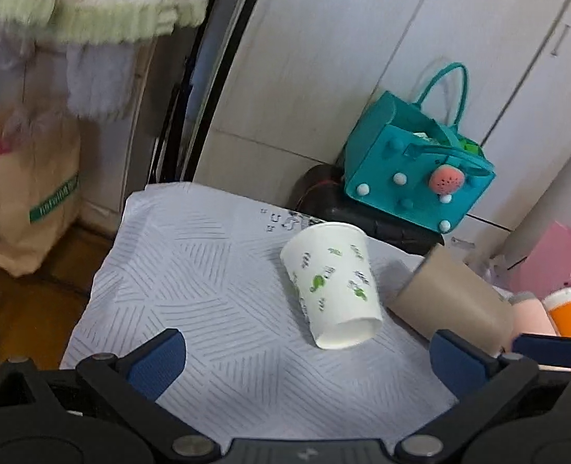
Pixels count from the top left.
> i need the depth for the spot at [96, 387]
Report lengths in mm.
Its depth is about 77 millimeters.
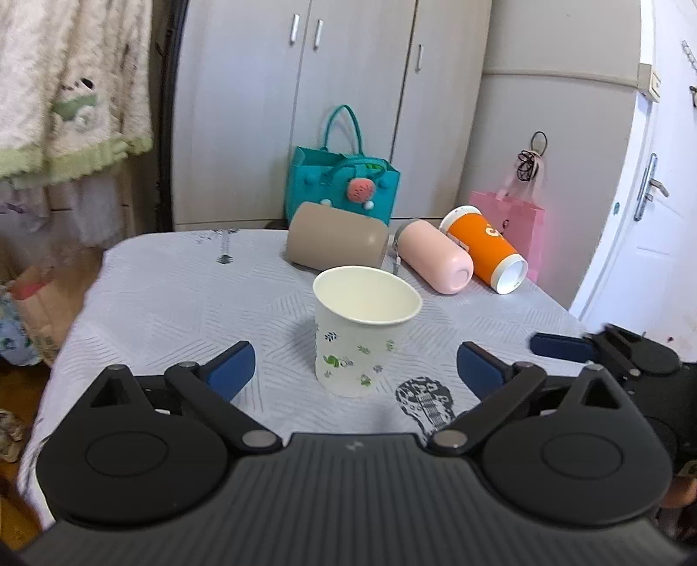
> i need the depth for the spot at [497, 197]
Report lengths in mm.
Its depth is about 990 millimeters.
